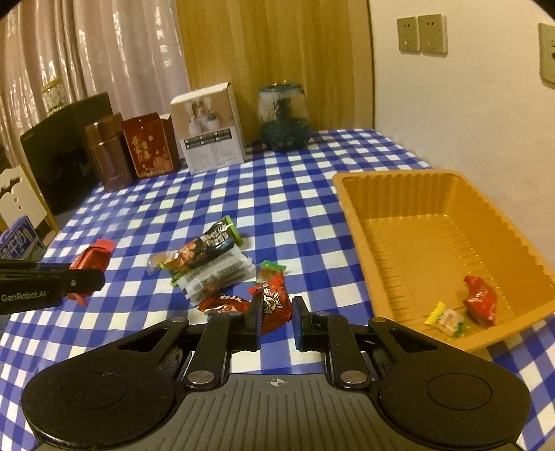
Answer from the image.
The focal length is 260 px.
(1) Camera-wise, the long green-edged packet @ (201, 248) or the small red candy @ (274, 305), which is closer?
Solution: the small red candy
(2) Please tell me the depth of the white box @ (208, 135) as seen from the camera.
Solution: around 52.6 cm
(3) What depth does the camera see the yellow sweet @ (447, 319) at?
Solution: around 20.1 cm
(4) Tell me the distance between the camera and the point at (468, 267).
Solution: around 25.7 cm
